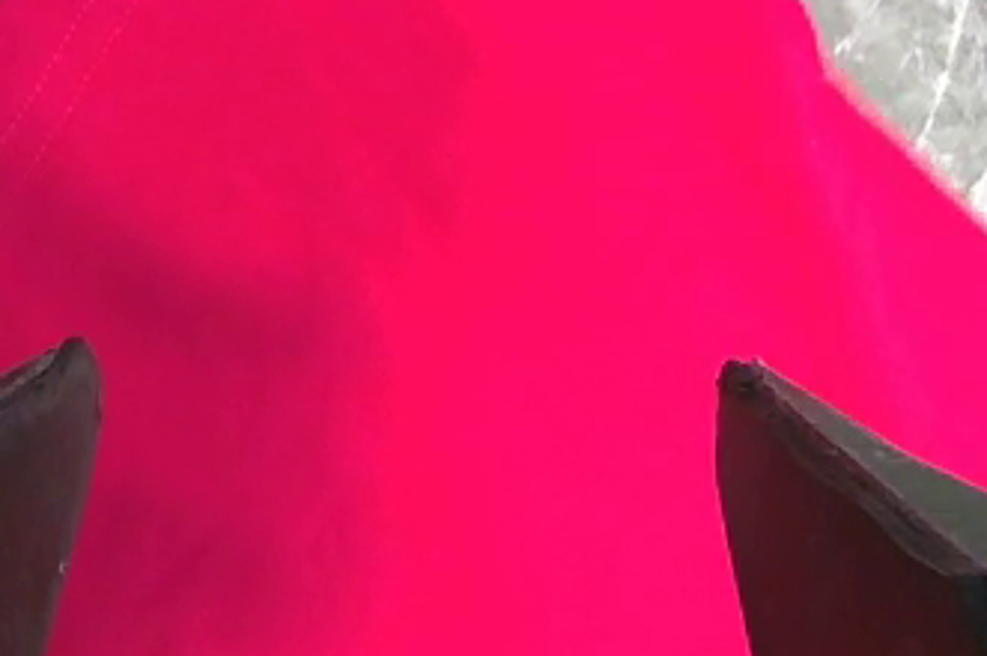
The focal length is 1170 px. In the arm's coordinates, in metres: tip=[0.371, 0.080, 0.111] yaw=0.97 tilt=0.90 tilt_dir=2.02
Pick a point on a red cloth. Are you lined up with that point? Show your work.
Red cloth: at (389, 102)
Spot straight below the gripper: (162, 275)
Error right in the picture ≈ 0.049 m
Error up in the picture ≈ 0.034 m
Picture right, in the arm's axes = (cos(yaw), sin(yaw)) = (cos(0.97), sin(0.97)) = (0.565, 0.825)
Picture up, in the arm's axes = (-sin(yaw), cos(yaw)) = (-0.825, 0.565)
Move = error right × picture right + error up × picture up = 0.049 × (0.565, 0.825) + 0.034 × (-0.825, 0.565) = (0.000, 0.060) m
Goal = tip + move = (0.371, 0.080) + (0.000, 0.060) = (0.371, 0.140) m
Distance to move = √(0.000² + 0.060²) = 0.060 m
Lined up (within 0.02 m)? 0.060 ≥ 0.02, so no
